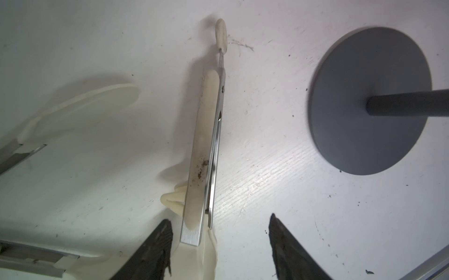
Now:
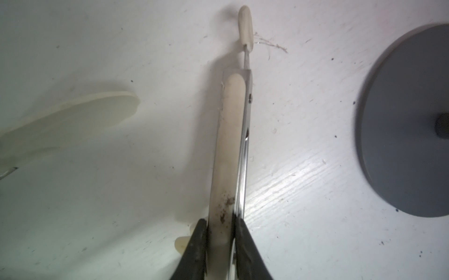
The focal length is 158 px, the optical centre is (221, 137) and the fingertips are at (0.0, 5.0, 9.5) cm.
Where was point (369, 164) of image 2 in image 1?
[318, 136]
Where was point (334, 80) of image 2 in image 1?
[291, 72]
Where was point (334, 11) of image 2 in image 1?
[290, 17]
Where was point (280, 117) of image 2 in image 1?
[250, 101]
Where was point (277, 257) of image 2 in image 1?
[250, 208]
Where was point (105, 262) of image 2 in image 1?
[118, 217]
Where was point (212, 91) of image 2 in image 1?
[196, 82]
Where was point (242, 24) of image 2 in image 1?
[218, 33]
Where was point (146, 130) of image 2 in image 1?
[145, 113]
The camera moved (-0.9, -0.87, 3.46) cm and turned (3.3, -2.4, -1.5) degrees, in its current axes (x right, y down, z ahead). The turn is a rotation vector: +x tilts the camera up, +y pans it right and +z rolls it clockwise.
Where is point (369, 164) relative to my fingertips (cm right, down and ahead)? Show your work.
In image 1: (318, 136)
Lens distortion: small
With the camera's turn undone = (318, 136) rotated by (-3.3, 2.4, 1.5) degrees = (327, 148)
Disparity in x = 327 - 369 = -42 px
Pixels from centre = 327 - 221 = 106 px
Depth = (focal length × move right - pixels from centre × move ahead) / disparity = (158 × (-0.9) - 106 × 3.46) / (-42) = (-142.2 - 366.76) / (-42) = -508.96 / (-42) = 12.1 cm
Right of the camera ≈ 11.4 cm
Down from the camera ≈ 1.9 cm
From the fingertips = (right, down, depth) - fingertips = (11.4, 1.9, 12.1) - (0.0, 5.0, 9.5) = (11.4, -3.1, 2.6) cm
Would closing now pinch that exact spot? no
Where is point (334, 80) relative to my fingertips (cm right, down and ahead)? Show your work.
In image 1: (291, 72)
Lens distortion: small
With the camera's turn undone = (291, 72) rotated by (-3.3, 2.4, 1.5) degrees = (299, 83)
Disparity in x = 299 - 334 = -35 px
Pixels from centre = 299 - 221 = 78 px
Depth = (focal length × move right - pixels from centre × move ahead) / disparity = (158 × (-0.9) - 78 × 3.46) / (-35) = (-142.2 - 269.88) / (-35) = -412.08 / (-35) = 11.8 cm
Right of the camera ≈ 8.4 cm
Down from the camera ≈ -4.1 cm
From the fingertips = (right, down, depth) - fingertips = (8.4, -4.1, 11.8) - (0.0, 5.0, 9.5) = (8.4, -9.1, 2.3) cm
Would closing now pinch that exact spot? no
